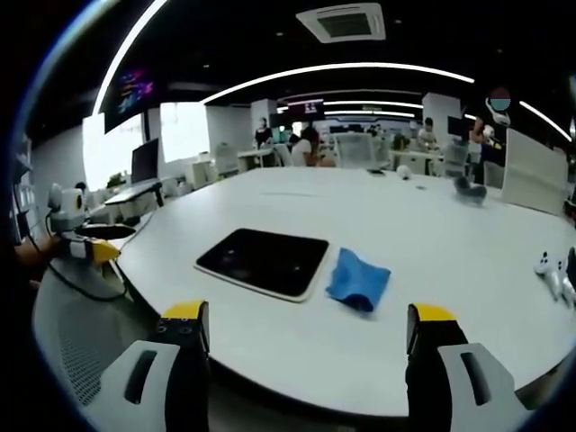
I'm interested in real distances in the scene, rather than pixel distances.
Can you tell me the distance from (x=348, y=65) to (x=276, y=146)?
2997mm

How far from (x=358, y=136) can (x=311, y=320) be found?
1.86 metres

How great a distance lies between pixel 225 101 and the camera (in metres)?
5.20

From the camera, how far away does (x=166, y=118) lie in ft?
12.45

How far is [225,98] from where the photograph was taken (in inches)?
198.51

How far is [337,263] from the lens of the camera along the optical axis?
31.7 cm

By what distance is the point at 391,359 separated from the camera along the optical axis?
14.7cm

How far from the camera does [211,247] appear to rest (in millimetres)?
391

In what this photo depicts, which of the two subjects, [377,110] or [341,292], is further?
[377,110]

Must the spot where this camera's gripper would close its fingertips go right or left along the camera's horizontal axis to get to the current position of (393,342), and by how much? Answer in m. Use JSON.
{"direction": "right", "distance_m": 0.097}

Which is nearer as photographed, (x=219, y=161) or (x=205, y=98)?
(x=219, y=161)

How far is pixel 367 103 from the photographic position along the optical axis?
16.133 feet

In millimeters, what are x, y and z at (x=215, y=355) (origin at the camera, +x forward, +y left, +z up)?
(163, 97, -157)

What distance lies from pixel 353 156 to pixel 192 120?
5216 mm

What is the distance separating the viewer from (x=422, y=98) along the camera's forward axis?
3860 mm

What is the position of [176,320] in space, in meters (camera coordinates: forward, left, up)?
(0.074, 0.064, -0.052)

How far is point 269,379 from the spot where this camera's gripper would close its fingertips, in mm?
115

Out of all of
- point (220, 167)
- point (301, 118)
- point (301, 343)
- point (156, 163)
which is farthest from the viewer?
point (220, 167)

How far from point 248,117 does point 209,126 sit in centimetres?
180.1

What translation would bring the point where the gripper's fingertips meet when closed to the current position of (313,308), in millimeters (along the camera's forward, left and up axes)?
(106, -7, -61)

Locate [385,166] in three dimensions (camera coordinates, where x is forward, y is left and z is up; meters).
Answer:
(1.877, -0.943, 0.599)

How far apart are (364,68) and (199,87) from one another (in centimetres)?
430.5

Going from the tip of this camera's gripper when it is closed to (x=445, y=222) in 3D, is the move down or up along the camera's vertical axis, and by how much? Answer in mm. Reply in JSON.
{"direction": "up", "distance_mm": 50}

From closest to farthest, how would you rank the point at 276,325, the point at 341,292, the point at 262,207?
the point at 276,325 < the point at 341,292 < the point at 262,207

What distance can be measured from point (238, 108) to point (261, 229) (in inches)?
280.33

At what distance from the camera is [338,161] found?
2.03m

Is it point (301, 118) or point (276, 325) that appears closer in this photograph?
point (276, 325)
